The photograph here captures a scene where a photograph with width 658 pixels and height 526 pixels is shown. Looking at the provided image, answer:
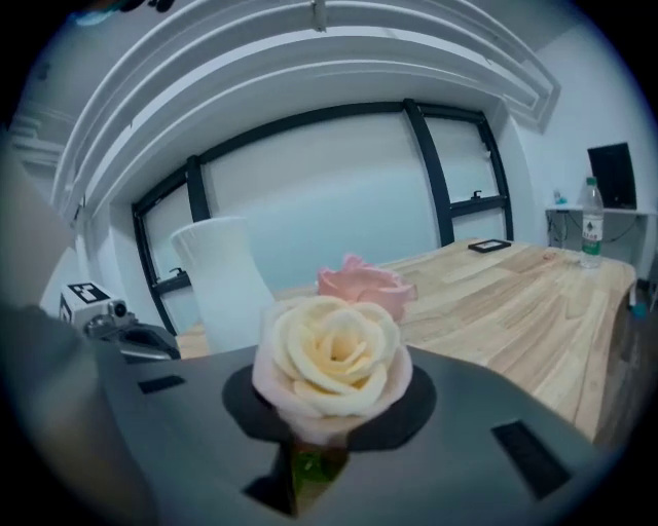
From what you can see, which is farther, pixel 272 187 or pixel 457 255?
pixel 272 187

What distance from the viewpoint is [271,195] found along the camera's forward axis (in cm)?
97.2

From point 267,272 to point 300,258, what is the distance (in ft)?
0.870

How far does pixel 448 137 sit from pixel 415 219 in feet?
2.670

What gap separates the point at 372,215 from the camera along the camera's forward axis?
39.91 inches

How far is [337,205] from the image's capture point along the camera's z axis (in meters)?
0.997

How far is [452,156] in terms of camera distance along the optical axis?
0.923 m

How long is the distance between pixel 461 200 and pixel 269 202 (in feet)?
4.841

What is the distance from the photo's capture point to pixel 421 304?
32.2 centimetres

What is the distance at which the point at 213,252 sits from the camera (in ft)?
0.391

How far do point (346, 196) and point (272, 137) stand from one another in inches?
27.13

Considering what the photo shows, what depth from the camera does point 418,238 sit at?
1.052 meters

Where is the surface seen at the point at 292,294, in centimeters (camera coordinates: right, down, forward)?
(-14.8, 13.9, 60.3)

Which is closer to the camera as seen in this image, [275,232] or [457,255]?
[457,255]

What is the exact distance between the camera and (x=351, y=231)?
1.030 meters

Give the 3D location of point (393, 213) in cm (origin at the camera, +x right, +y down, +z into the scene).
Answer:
(44.4, -32.5, 101.4)

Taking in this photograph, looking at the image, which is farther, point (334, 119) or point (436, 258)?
point (334, 119)

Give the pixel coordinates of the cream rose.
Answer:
(332, 360)
